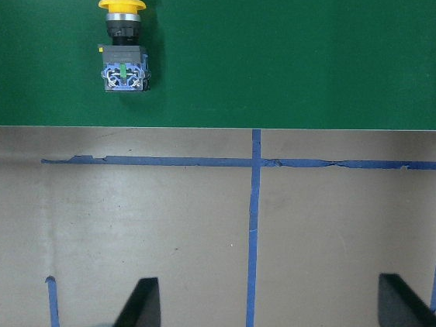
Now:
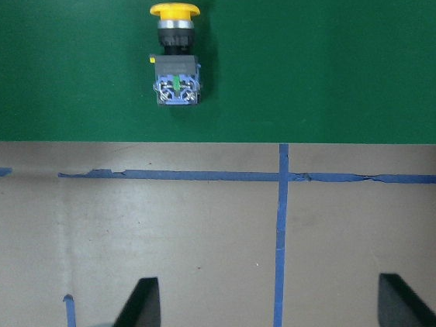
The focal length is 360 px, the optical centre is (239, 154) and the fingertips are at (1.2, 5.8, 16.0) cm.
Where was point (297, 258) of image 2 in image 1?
[269, 238]
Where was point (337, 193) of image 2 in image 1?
[305, 177]
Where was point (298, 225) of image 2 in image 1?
[269, 207]
